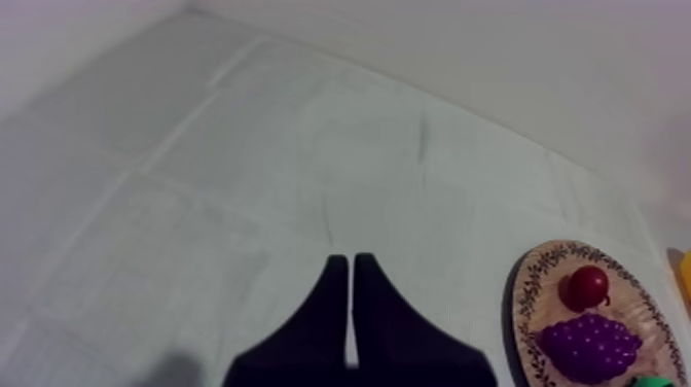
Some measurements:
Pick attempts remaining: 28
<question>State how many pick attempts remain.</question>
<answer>28 pick attempts</answer>
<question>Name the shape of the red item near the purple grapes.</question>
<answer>Round</answer>
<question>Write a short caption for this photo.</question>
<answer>Toy fruit on a patterned plate</answer>
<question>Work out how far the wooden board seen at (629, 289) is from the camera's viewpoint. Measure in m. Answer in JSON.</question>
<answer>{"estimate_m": 0.428}</answer>
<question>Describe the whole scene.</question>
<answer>A dark two-fingered gripper reaches in from the bottom over a pale, mostly bare surface. At the lower right is a brown plate with a decorated rim, holding a purple bunch of grapes, a round red item and part of something green. Part of a yellow object shows at the right edge.</answer>
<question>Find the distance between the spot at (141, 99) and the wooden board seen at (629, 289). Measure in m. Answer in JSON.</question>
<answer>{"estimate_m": 0.700}</answer>
